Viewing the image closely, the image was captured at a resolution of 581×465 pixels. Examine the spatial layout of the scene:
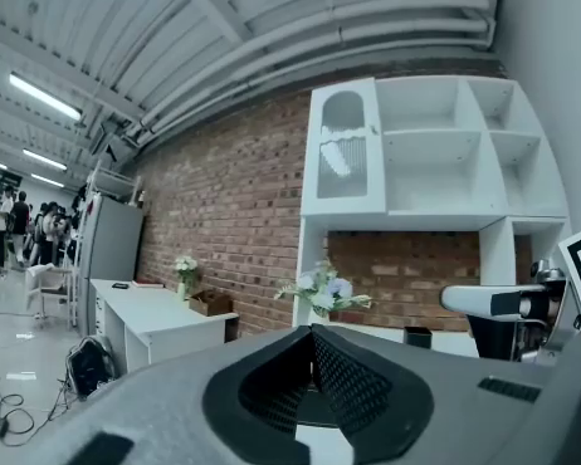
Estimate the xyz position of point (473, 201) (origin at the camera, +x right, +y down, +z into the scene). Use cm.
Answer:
(74.2, -12.6, 57.7)

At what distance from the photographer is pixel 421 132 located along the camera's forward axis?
54.3cm

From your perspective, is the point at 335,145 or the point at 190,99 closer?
the point at 335,145

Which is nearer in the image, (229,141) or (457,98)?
(457,98)

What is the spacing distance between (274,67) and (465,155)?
1.476 meters

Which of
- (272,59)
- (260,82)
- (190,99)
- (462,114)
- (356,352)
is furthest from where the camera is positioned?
(190,99)

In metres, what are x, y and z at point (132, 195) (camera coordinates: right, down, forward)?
(-2.055, -0.475, 2.077)

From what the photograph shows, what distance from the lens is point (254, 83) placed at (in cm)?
132.0

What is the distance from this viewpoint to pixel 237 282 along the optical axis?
113.6 cm

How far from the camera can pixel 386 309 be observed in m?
0.743

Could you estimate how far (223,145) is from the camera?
149.6cm

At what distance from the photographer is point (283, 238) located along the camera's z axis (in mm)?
1051

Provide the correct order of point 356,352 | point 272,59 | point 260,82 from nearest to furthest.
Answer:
point 356,352
point 272,59
point 260,82

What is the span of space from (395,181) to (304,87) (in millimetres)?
1068

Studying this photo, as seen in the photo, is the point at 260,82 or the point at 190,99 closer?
the point at 260,82

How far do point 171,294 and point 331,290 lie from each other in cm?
132.6

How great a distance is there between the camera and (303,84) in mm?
1257

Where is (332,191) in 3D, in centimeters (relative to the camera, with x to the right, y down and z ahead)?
(14.6, -14.3, 64.1)

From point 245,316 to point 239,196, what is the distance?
770 mm

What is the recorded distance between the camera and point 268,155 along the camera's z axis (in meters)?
1.231

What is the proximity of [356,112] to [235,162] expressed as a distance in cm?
97.7

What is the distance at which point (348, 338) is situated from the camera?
93mm

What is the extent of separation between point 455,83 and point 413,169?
0.449 meters
